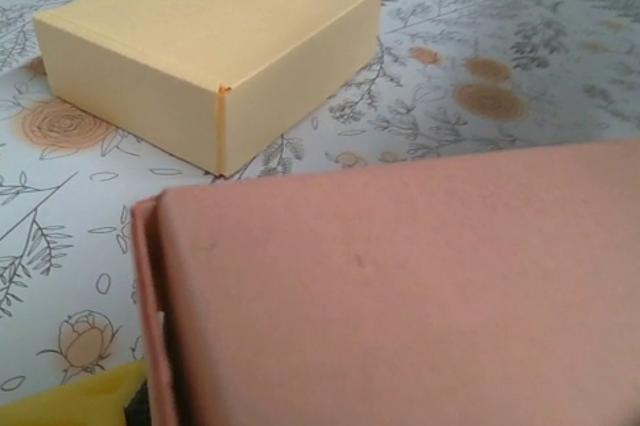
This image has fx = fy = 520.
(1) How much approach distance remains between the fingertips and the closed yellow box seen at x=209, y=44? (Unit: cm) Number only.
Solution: 15.1
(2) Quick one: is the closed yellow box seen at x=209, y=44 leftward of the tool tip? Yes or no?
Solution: yes
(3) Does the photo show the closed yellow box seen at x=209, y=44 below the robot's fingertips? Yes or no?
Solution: no
